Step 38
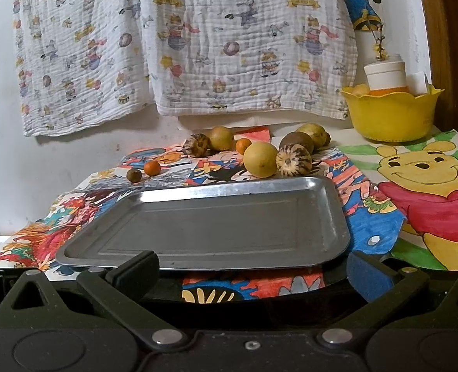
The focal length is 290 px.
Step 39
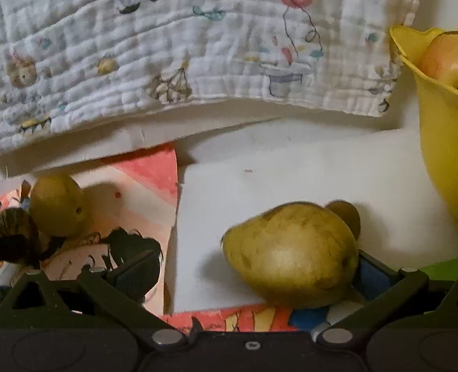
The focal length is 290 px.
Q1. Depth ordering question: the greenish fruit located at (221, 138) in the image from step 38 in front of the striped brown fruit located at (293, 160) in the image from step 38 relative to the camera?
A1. no

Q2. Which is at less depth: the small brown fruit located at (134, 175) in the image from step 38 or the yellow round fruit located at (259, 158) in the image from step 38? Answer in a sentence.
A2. The yellow round fruit is closest.

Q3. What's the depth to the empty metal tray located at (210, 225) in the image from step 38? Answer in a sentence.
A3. I'd estimate 329 millimetres.

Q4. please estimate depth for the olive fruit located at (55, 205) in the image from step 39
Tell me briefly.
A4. 202 millimetres from the camera.

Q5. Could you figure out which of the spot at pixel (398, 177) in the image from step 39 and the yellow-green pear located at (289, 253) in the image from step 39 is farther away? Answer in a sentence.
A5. That's the spot at pixel (398, 177) in the image from step 39.

